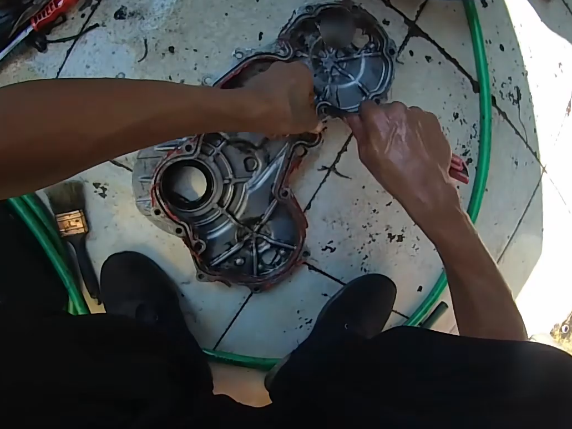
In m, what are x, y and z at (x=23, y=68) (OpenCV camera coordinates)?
(-0.363, -0.216, 0.344)

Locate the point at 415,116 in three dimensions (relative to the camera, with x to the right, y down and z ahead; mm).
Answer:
(127, -94, 305)

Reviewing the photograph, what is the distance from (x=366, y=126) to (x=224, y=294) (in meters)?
0.313

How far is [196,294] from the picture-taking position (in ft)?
1.582

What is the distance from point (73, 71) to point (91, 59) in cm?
3.1

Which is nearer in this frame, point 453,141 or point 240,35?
point 240,35

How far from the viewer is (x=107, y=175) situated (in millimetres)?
410

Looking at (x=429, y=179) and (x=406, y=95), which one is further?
(x=406, y=95)

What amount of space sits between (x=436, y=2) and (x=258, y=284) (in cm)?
52.2

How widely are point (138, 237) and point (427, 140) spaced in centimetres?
38.4

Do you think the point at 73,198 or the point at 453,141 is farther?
the point at 453,141

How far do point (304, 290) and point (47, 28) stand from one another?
546 millimetres

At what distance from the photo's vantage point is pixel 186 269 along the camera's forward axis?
46.7 cm

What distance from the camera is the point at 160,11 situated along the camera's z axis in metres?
0.370

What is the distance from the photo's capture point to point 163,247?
45.6cm

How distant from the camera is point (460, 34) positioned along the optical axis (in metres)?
0.454

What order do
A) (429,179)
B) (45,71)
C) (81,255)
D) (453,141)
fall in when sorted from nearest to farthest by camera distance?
1. (429,179)
2. (45,71)
3. (81,255)
4. (453,141)

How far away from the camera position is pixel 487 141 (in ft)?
1.594

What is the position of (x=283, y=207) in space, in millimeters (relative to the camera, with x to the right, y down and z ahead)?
(-3, -9, 451)

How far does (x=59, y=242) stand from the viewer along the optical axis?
405mm

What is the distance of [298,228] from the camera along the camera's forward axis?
453mm

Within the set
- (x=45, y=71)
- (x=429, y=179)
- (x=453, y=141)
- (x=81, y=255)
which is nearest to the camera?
(x=429, y=179)

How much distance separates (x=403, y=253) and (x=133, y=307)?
0.417 m
